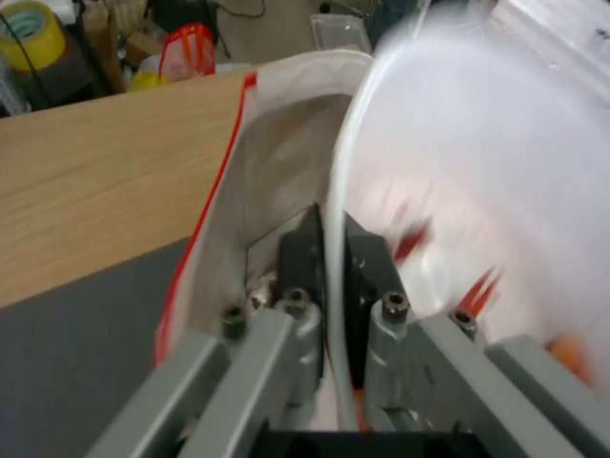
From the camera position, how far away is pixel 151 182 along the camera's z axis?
479 mm

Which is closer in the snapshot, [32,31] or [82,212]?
[82,212]

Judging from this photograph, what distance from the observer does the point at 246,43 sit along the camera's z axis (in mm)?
1717

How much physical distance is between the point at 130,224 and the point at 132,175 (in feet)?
0.226

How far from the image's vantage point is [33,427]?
0.330 meters

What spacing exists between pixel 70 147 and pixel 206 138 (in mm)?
210

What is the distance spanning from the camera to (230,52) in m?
1.662

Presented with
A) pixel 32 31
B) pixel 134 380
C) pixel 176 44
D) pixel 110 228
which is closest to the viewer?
pixel 134 380

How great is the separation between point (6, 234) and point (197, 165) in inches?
10.30

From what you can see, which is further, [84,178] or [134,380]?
[84,178]

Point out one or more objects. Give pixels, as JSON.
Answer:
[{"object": "bowl", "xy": [476, 159]}]

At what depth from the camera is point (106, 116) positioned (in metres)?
0.519

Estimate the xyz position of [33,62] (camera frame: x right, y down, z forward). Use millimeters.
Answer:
(-588, -273, 654)

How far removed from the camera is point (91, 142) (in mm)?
492

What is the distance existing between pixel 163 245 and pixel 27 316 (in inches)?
6.61

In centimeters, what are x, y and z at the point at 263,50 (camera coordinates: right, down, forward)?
(-23.3, -75.8, 171.5)

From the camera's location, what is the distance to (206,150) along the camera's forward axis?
523 millimetres

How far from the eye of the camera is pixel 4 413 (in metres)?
0.330
